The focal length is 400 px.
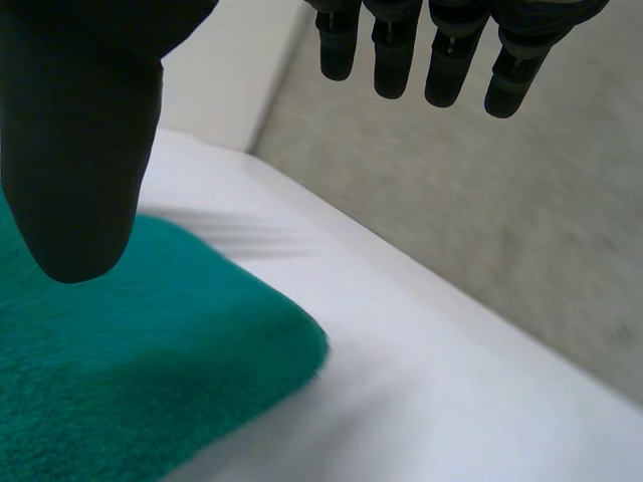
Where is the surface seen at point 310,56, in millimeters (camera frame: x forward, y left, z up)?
(848, 15, 389)

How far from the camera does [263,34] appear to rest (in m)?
0.811

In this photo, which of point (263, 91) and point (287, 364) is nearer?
point (287, 364)

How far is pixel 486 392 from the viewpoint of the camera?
354 millimetres

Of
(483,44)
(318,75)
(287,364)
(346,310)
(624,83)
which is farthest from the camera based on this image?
(318,75)

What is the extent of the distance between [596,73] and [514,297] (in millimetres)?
335

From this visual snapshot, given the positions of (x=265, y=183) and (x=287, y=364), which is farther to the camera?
(x=265, y=183)

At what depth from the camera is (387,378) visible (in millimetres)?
305

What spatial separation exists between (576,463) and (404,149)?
20.84 inches

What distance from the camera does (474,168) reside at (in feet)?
2.096

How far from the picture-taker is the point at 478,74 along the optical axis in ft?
2.086

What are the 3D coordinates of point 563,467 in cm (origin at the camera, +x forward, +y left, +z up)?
(29.6, -18.5, -17.4)

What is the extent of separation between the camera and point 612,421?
426mm

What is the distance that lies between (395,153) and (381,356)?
47.8 centimetres

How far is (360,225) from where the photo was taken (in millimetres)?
757

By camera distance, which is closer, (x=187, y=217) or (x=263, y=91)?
(x=187, y=217)

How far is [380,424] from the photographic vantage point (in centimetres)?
25.3

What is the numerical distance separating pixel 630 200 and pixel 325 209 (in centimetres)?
46.4

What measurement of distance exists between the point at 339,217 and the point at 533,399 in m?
0.443

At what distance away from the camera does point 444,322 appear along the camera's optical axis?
18.64 inches

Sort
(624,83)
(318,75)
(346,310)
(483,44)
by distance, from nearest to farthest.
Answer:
(346,310), (624,83), (483,44), (318,75)

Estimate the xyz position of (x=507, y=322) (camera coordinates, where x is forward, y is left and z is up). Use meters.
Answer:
(0.597, -0.287, -0.129)

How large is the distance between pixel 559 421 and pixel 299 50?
81.2cm
